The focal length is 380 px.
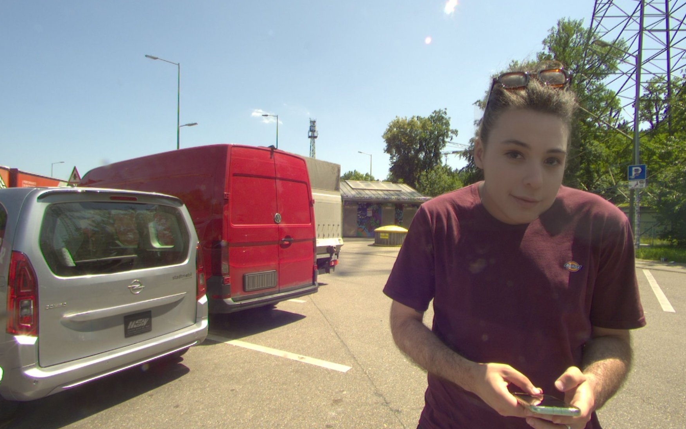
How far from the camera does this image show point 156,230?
348 centimetres

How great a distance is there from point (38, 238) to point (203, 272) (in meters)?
1.53

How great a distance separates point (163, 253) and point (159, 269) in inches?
7.5

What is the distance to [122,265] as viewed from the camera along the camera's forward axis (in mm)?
3176

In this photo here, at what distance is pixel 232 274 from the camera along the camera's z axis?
487 cm

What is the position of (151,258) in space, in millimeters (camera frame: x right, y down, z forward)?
(-1812, 385, 3443)

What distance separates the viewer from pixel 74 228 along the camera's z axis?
314cm

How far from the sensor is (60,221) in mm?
2972

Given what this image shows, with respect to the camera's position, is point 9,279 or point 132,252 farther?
point 132,252

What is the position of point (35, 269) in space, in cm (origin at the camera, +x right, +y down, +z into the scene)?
(-227, 38, 271)

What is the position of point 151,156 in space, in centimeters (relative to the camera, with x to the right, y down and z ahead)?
(-314, -87, 597)

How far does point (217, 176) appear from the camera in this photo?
16.4ft

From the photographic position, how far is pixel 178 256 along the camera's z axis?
3.74 m

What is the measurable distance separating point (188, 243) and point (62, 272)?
1117 millimetres

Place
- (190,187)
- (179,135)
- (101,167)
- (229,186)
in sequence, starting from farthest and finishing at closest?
(179,135), (101,167), (190,187), (229,186)

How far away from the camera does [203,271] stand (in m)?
3.98

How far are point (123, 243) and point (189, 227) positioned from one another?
73cm

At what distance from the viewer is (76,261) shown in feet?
9.85

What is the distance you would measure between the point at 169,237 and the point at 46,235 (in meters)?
1.00

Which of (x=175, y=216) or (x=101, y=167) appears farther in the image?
(x=101, y=167)

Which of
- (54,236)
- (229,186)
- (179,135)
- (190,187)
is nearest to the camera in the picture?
(54,236)

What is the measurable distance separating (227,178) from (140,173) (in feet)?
7.20

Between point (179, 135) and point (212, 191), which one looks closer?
point (212, 191)
